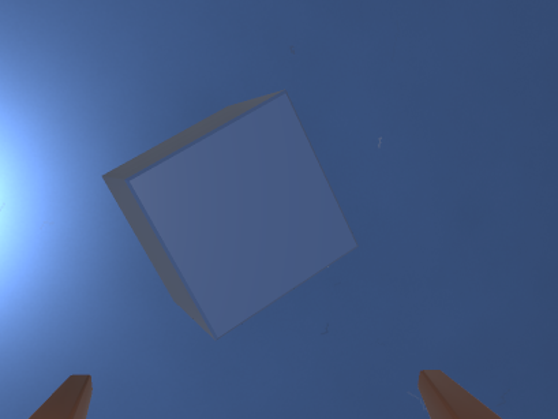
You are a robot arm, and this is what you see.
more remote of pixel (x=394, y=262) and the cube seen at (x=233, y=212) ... pixel (x=394, y=262)
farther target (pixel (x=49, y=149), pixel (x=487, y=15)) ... pixel (x=487, y=15)
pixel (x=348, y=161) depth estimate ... 172 millimetres
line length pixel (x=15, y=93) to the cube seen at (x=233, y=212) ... 63 millimetres
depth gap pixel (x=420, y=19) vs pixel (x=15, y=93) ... 45 millimetres
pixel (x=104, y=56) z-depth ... 141 millimetres
